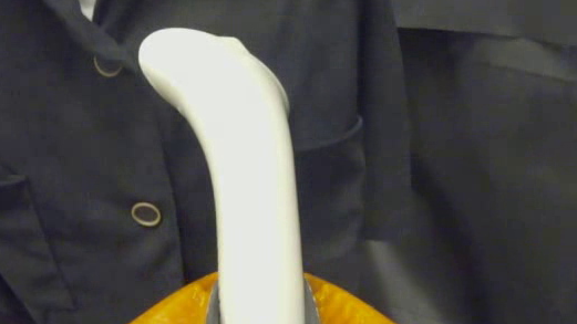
Please give distance of pixel (329, 220) from the jacket located at (50, 96). (in inches) Format: JSON
=> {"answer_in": 9.4}
At what distance from the camera does the jacket located at (50, 96) appear, in inches? Format: JSON
=> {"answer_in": 7.6}
So how far away from us is the garment steamer located at (247, 218) in this picture, in inches? Format: JSON
=> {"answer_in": 4.9}
